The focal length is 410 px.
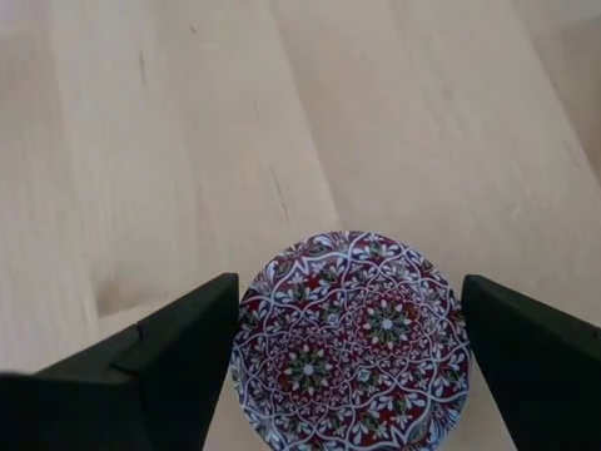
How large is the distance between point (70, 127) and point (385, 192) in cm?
12.8

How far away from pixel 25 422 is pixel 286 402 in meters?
0.069

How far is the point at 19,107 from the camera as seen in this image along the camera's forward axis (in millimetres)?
172

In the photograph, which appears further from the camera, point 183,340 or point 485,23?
point 485,23

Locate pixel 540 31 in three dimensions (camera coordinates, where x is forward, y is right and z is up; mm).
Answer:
(156, 95, 77)

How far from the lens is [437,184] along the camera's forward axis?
148mm

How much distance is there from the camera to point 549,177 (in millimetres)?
144

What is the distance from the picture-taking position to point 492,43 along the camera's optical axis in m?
0.157

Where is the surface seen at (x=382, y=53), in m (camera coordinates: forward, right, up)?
(0.160, 0.033, 0.069)

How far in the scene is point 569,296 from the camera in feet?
0.446

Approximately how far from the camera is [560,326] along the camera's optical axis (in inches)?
2.86

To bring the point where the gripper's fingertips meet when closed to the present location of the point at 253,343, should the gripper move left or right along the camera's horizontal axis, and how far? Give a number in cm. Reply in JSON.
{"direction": "left", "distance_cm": 2.7}

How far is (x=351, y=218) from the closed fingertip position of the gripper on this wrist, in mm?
45

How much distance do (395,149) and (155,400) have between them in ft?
0.391

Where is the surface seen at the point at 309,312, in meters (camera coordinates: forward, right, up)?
(0.105, 0.003, -0.022)

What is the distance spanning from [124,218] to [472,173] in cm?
13.2

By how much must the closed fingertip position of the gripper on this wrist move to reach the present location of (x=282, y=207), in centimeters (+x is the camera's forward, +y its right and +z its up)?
(4.3, -2.2, 2.5)

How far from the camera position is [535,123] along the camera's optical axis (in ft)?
0.488

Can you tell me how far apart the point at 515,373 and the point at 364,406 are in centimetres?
3.6

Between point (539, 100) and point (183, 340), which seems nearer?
point (183, 340)

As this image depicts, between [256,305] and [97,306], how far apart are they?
78 millimetres

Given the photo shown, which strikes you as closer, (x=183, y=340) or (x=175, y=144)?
(x=183, y=340)

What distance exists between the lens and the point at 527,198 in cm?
14.4

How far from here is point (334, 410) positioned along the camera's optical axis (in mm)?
99

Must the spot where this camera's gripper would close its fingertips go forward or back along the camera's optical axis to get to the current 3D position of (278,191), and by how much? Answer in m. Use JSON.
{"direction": "forward", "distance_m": 0.045}
